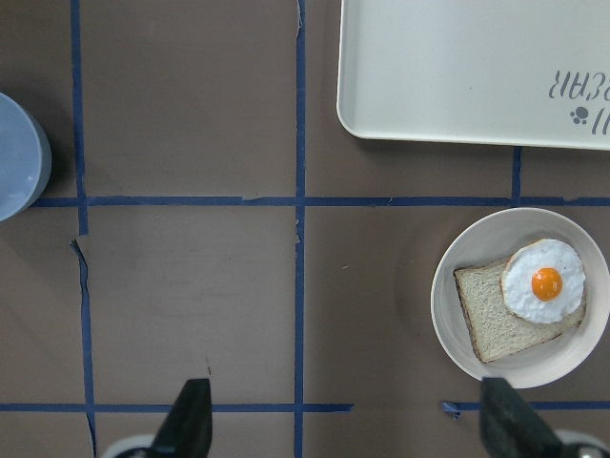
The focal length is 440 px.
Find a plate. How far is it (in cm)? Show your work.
Position in the image: (497, 236)
Endpoints: (520, 208), (520, 387)
Apparent size = 387 − 208 = 179 px
True size ≈ 19.8 cm
Distance from the camera = focal length × true size / apparent size = 440 × 19.8 / 179 = 48.7 cm
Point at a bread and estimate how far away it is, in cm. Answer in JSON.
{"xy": [498, 333], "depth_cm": 48.7}
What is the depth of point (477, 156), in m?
0.489
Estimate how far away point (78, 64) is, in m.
0.472
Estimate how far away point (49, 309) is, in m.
0.495
